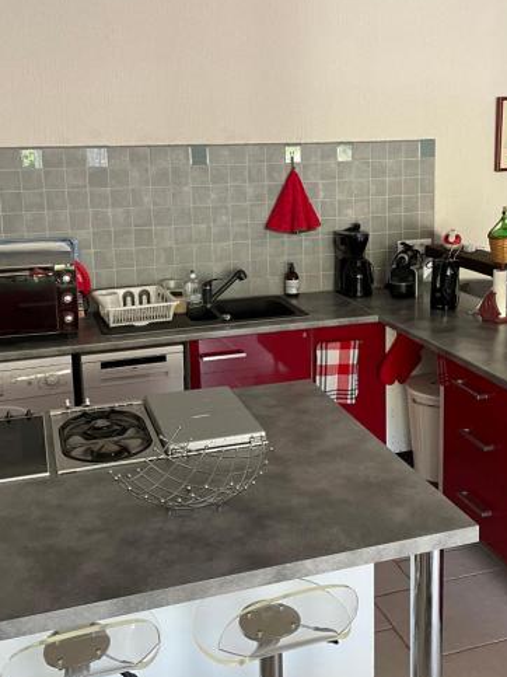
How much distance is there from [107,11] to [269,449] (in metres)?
2.40

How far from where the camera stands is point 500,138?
4363mm

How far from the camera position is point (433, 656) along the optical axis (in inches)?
74.9

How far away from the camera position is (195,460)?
7.04 ft

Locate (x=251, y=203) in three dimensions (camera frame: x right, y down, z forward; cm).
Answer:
(-1, -65, 416)

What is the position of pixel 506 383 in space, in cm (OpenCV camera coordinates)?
(86, 15, 290)

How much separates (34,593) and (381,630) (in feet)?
5.80

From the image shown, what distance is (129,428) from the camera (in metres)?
2.33

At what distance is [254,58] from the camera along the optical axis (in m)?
3.97

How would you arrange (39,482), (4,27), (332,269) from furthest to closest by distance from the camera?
1. (332,269)
2. (4,27)
3. (39,482)

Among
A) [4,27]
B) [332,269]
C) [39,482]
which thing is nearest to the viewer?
[39,482]

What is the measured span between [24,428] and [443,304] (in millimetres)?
2167

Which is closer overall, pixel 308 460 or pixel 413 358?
pixel 308 460

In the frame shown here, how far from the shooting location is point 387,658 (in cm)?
291

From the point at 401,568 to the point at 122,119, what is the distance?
89.7 inches

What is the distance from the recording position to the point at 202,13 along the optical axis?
152 inches

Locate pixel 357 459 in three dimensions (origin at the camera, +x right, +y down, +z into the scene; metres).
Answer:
(0.26, 0.30, 2.15)

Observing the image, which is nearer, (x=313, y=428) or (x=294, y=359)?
(x=313, y=428)

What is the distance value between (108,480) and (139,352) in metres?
1.54

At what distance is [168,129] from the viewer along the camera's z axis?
3951 millimetres

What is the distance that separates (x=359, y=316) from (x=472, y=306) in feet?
1.83

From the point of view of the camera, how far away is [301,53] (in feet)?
13.2
